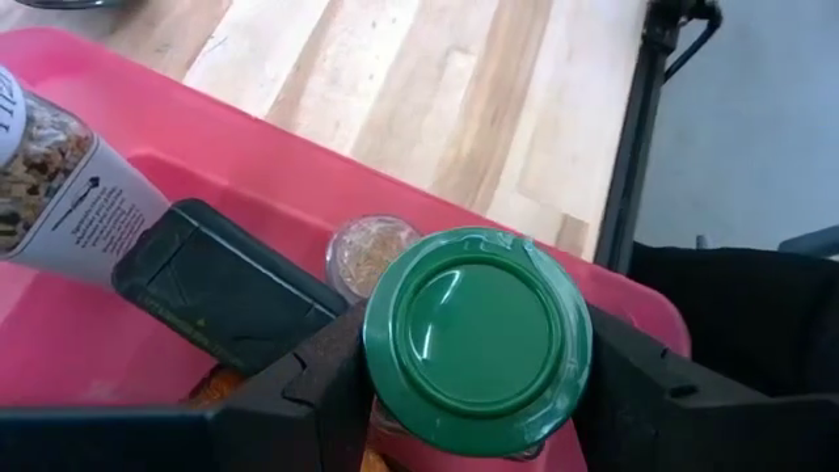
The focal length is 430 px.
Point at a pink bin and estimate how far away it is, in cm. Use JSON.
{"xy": [262, 171], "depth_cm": 20.2}
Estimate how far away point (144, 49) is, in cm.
20.5
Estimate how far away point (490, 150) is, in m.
0.23
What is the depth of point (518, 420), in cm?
7.7
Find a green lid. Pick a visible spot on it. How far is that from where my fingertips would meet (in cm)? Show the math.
Where the fingertips would meet: pixel (462, 313), depth ≈ 11.0 cm
Green lid: pixel (476, 337), depth ≈ 8.1 cm
Ahead = object depth - fingertip depth = 8.1 - 11.0 = -2.9 cm
Right of the fingertips ≈ 0.0 cm
Down from the fingertips ≈ 0.0 cm
Straight-line distance = √(ahead² + right² + down²) = √((-2.9)² + 0.0² + 0.0²) = 2.9 cm
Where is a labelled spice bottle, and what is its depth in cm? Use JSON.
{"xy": [53, 184], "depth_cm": 11.1}
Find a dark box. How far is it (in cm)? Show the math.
Location: (223, 283)
Edges: (193, 343), (262, 242)
Size in pixels = √((262 - 193)² + (343 - 242)²) = 122 px
Actual size ≈ 3.0 cm
Distance from the camera = focal length × actual size / size in pixels = 430 × 3.0 / 122 = 10.6 cm
